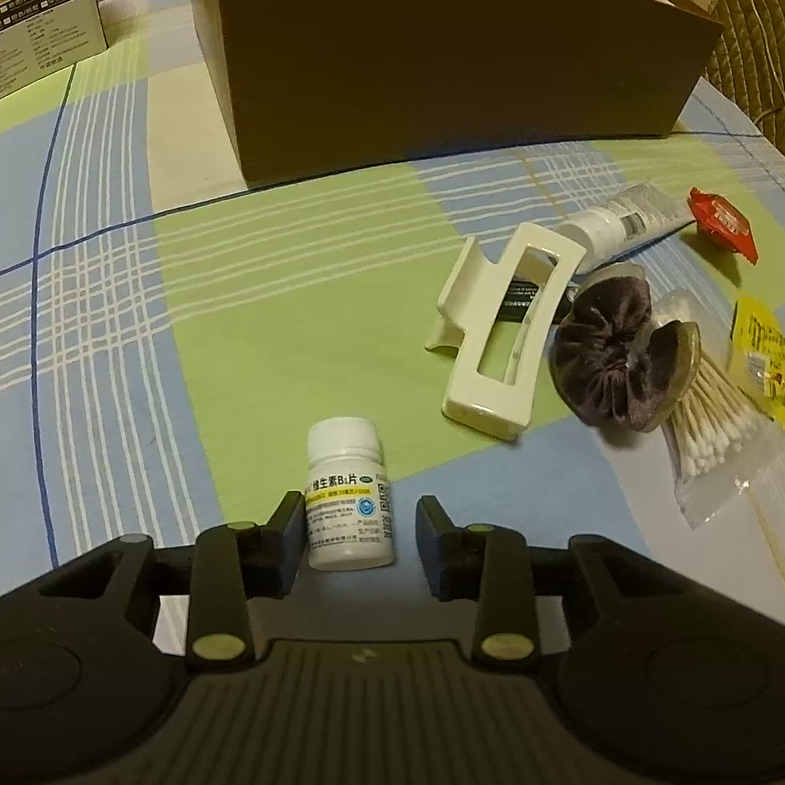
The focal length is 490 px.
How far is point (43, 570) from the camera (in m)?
0.147
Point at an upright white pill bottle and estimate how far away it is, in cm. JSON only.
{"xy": [348, 494], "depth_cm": 14.5}
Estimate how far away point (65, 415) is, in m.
0.176
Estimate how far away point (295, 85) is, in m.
0.190
